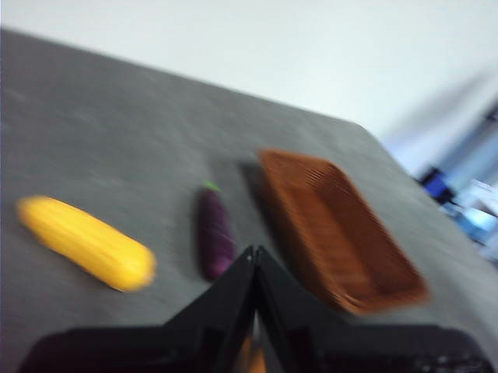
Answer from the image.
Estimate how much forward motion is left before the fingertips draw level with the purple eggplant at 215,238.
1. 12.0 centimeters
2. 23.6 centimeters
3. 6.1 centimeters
2.

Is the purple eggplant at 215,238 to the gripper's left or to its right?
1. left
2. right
1.

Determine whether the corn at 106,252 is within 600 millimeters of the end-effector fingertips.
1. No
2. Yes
2.

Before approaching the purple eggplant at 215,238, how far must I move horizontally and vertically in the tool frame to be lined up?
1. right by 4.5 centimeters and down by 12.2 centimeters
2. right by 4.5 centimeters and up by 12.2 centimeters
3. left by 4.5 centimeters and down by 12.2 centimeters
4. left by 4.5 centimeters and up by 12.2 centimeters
3.

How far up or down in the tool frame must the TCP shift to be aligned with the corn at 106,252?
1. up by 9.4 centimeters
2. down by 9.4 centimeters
2.

